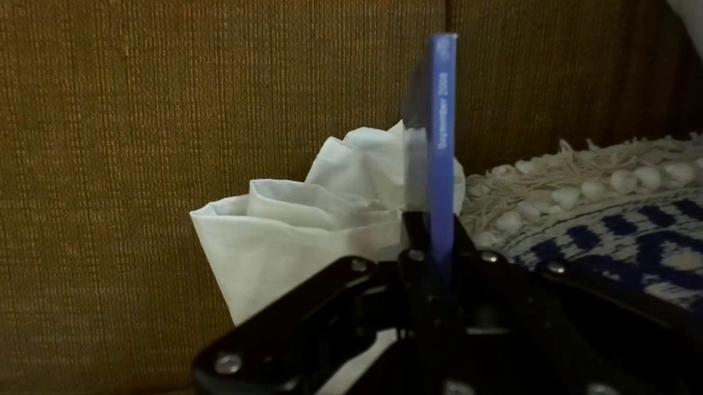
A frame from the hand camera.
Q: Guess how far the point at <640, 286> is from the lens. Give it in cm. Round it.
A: 20 centimetres
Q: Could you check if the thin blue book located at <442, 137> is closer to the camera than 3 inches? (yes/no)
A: No
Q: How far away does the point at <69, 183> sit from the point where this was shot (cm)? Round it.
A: 34 centimetres
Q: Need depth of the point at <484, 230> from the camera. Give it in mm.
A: 274 millimetres
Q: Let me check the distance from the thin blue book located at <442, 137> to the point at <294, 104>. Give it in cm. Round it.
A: 22 centimetres
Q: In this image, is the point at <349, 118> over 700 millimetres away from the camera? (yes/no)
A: No
